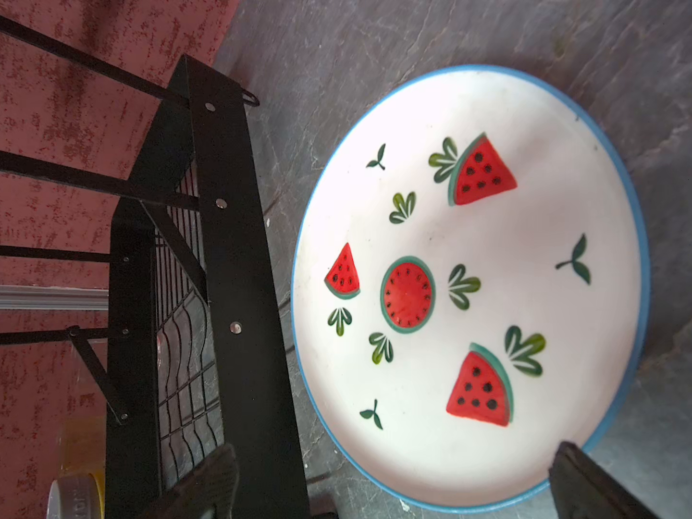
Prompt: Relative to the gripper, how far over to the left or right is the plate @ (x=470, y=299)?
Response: right: 4 cm

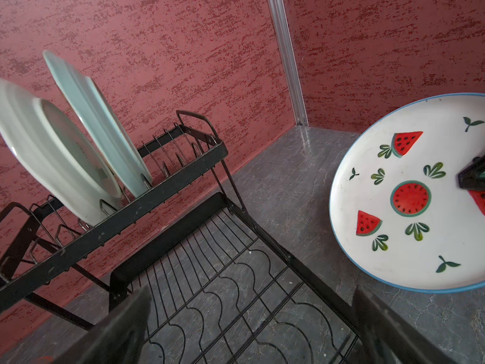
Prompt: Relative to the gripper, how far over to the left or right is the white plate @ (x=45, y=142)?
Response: left: 18 cm

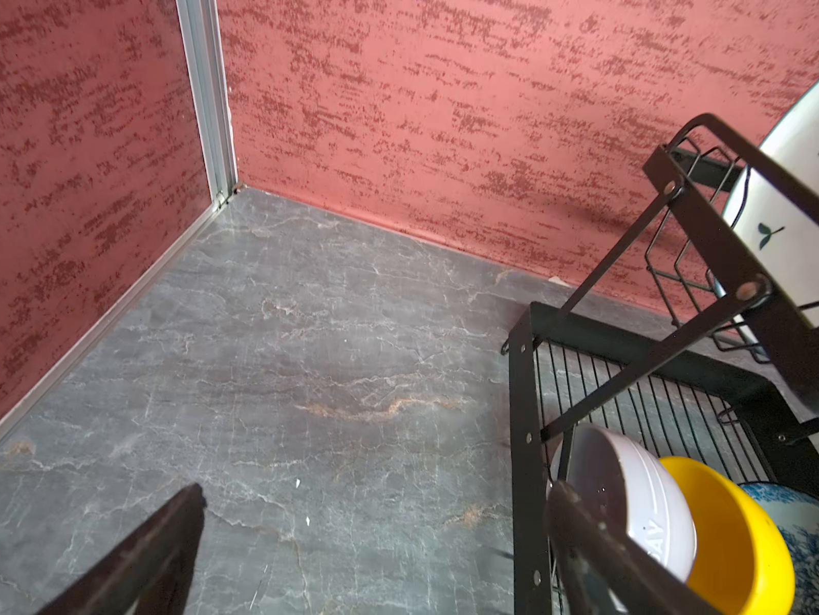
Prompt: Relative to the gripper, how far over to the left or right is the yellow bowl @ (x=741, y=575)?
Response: right: 23 cm

